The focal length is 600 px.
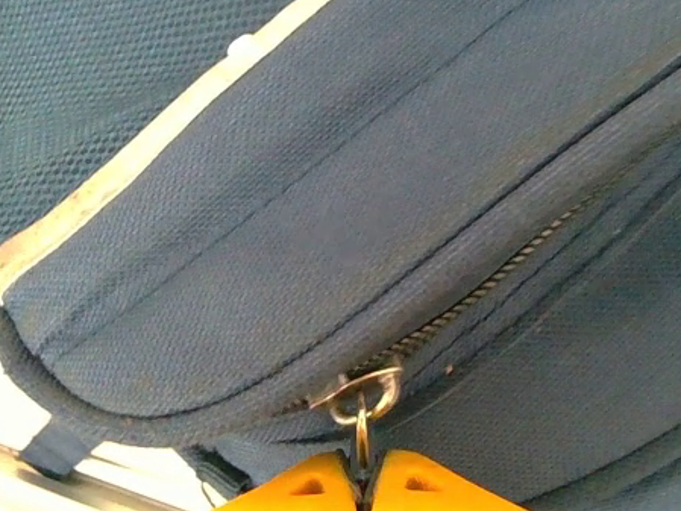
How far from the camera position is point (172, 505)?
27.5 cm

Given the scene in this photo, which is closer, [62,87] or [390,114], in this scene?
[390,114]

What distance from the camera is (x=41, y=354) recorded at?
0.12m

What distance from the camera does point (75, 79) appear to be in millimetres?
141

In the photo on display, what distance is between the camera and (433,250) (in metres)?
0.11

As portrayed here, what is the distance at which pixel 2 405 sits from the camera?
29.5cm

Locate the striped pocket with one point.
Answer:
(232,108)

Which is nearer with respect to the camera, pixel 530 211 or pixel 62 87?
pixel 530 211

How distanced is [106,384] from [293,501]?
5.3 centimetres

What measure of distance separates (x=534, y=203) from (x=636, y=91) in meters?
0.03

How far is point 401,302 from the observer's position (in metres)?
0.11

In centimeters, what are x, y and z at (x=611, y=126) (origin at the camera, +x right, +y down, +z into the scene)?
(4.7, -2.2, 10.1)

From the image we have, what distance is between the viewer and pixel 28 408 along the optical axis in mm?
291

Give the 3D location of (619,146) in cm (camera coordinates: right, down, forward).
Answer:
(4.8, -1.9, 10.1)

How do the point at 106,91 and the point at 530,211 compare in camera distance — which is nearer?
the point at 530,211

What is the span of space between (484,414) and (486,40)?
0.08 metres

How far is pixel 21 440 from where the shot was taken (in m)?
0.29

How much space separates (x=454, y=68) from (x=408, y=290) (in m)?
0.04
